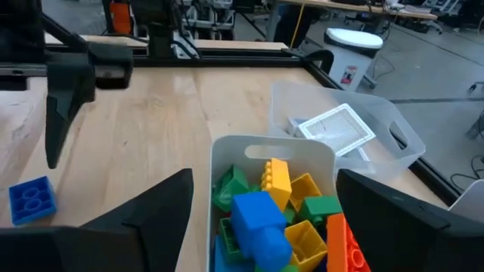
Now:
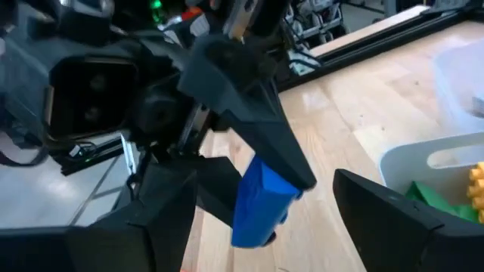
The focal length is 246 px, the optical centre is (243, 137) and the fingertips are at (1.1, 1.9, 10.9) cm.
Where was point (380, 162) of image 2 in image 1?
[212, 145]
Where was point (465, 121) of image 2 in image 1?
[275, 132]
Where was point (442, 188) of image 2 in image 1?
[248, 171]
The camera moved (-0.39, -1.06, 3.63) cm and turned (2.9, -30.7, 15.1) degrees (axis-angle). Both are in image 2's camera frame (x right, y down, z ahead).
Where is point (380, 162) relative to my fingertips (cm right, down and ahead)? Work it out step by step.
In image 1: (212, 145)
Lens distortion: small
Corrected for the turn = (212, 145) rotated by (-2.9, 30.7, -15.1) degrees = (354, 149)
Parallax in x = 354 − 380 = -26 px
Pixels from centre = 354 − 243 = 111 px
Depth = (focal length × move right − pixels from centre × move ahead) / parallax = (246 × (-0.39) − 111 × 3.63) / (-26) = (-95.94 − 402.93) / (-26) = -498.87 / (-26) = 19.2 cm
Right of the camera = (x − centre x) × depth / focal length = (380 − 243) × 19.2 / 246 = 10.7 cm
Down from the camera = (y − centre y) × depth / focal length = (162 − 137) × 19.2 / 246 = 2.0 cm
From the fingertips = (right, down, depth) − fingertips = (10.7, 2.0, 19.2) − (1.1, 1.9, 10.9) = (9.6, 0.1, 8.3) cm
Would closing now pinch that exact spot? no
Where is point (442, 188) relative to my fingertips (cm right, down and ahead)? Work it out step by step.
In image 1: (248, 171)
Lens distortion: small
Corrected for the turn = (248, 171) rotated by (-2.9, 30.7, -15.1) degrees = (408, 169)
Parallax in x = 408 − 442 = -34 px
Pixels from centre = 408 − 243 = 165 px
Depth = (focal length × move right − pixels from centre × move ahead) / parallax = (246 × (-0.39) − 165 × 3.63) / (-34) = (-95.94 − 598.95) / (-34) = -694.89 / (-34) = 20.4 cm
Right of the camera ≈ 16.7 cm
Down from the camera ≈ 4.3 cm
From the fingertips = (right, down, depth) − fingertips = (16.7, 4.3, 20.4) − (1.1, 1.9, 10.9) = (15.6, 2.4, 9.5) cm
Would closing now pinch that exact spot? no
